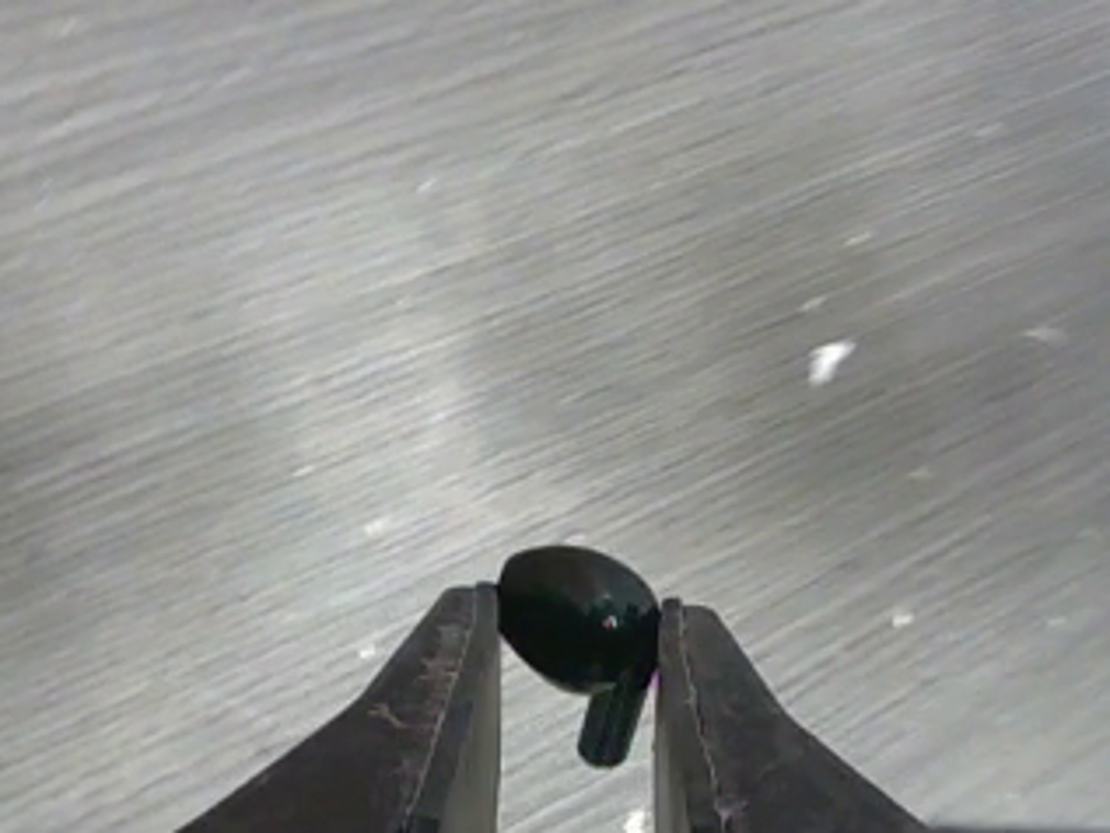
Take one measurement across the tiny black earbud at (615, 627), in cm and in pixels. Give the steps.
True size ≈ 1.4 cm
Edge pixels: (544, 674), (655, 601)
Apparent size = √((655 − 544)² + (674 − 601)²) = 133 px
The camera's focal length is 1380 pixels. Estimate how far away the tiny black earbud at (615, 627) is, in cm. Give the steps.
Distance from the camera = focal length × true size / apparent size = 1380 × 1.4 / 133 = 14.5 cm
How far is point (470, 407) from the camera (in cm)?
25.7
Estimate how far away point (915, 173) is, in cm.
30.1
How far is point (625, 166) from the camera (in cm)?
26.7
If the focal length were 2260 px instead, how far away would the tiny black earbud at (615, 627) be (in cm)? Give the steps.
Distance from the camera = focal length × true size / apparent size = 2260 × 1.4 / 133 = 23.8 cm
